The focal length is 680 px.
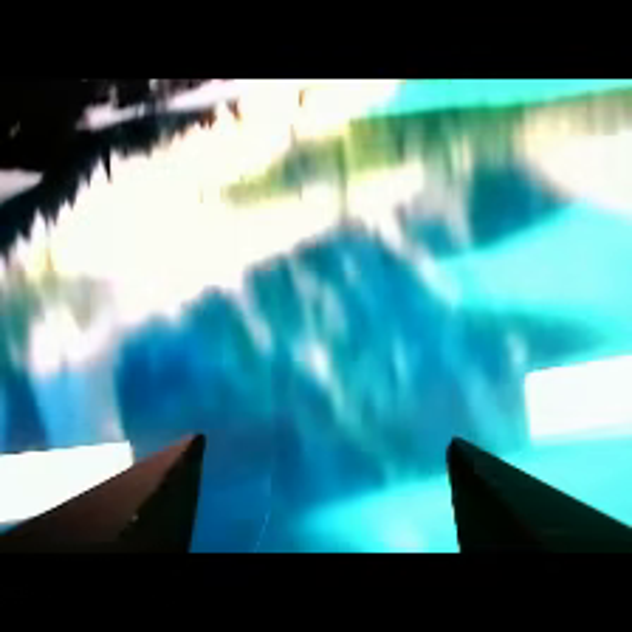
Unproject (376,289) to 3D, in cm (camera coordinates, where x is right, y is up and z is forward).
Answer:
(4.5, 2.1, 37.3)

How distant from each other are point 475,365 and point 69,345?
0.743 feet

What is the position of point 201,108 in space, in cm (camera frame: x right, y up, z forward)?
(-5.0, 11.8, 36.4)

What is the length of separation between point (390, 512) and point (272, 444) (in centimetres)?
7.8

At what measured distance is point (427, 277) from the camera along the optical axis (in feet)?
1.219

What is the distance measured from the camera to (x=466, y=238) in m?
0.369

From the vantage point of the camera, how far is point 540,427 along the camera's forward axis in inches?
14.91

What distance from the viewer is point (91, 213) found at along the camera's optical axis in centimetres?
37.0

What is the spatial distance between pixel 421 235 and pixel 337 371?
88mm

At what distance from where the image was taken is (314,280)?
0.373m

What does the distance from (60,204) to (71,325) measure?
0.220ft

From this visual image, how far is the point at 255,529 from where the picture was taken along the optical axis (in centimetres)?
38.7

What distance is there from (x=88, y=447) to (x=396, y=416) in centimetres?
17.4

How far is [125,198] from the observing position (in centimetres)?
36.9

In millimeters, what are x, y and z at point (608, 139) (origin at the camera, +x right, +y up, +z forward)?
(168, 101, 362)

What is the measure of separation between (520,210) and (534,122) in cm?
4.7

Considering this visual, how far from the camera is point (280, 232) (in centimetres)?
37.0

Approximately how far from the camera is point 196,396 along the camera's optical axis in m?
0.381
